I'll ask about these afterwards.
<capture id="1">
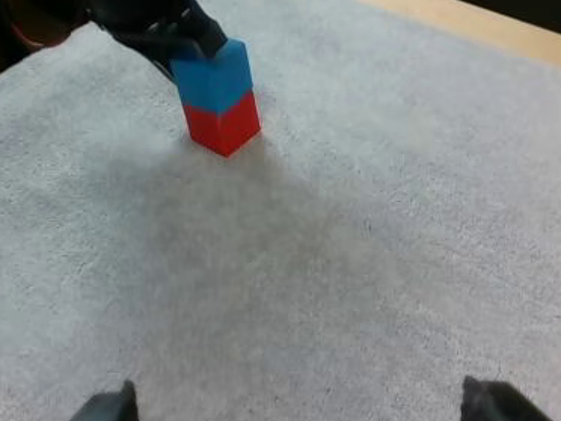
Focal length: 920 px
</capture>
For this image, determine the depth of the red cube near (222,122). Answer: 0.655 metres
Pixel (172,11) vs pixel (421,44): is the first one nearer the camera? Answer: Yes
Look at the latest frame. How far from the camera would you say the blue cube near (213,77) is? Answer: 0.626 metres
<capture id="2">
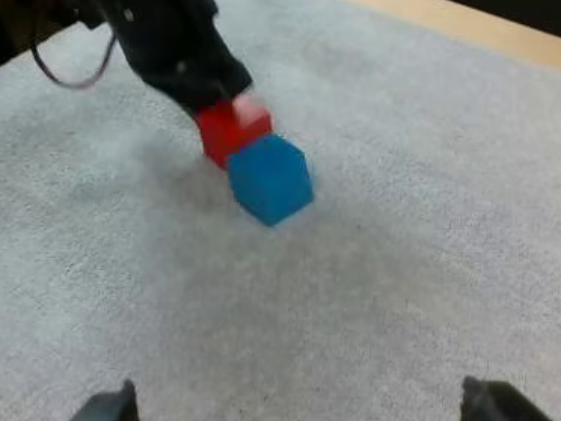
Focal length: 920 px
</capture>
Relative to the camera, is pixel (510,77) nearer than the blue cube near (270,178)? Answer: No
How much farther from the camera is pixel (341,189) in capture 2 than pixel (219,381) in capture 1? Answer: 0.105 metres
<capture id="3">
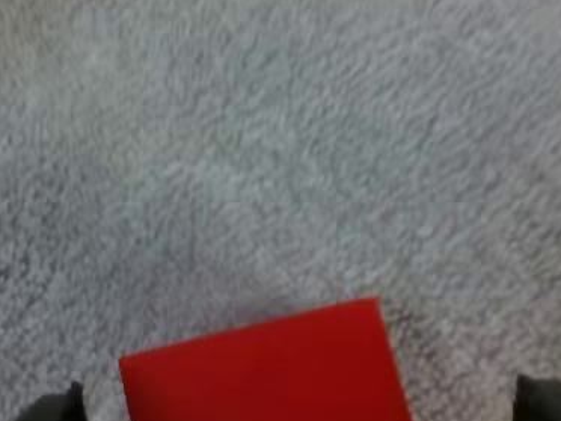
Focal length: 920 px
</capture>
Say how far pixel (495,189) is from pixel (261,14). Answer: 0.054 metres
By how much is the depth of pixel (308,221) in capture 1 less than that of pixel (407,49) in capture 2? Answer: 0.133 metres
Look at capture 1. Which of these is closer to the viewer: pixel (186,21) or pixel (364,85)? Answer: Pixel (186,21)
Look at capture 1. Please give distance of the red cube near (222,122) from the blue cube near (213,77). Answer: 0.040 metres
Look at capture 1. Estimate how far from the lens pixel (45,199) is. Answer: 0.663 metres
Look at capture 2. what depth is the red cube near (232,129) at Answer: 0.621 metres
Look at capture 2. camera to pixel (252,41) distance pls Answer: 0.782 metres
